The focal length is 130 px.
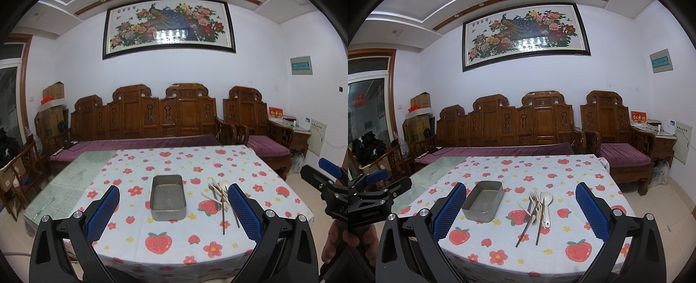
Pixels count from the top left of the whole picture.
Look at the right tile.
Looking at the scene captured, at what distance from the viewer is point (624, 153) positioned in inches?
39.40

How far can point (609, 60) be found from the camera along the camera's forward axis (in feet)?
3.939

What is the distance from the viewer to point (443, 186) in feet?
2.172

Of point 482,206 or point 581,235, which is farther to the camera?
point 482,206

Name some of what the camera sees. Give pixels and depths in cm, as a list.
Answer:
- matching armchair (615, 139): 136.5 cm

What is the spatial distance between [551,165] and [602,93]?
4.087ft

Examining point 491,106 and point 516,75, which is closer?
point 516,75

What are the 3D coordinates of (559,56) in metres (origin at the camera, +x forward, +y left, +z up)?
(1.365, -0.484, 1.138)

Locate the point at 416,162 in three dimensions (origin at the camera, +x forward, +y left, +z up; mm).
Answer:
(1427, 1448, -219)

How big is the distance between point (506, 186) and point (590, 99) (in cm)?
143.2

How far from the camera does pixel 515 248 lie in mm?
313

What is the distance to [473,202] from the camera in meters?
0.531

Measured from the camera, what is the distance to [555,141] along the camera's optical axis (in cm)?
155.0

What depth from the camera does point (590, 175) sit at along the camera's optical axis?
2.126 feet

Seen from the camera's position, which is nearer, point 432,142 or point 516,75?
point 516,75

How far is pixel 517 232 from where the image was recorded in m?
0.374

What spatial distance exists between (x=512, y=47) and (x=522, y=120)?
3.393 ft

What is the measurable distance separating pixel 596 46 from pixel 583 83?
62.8 centimetres
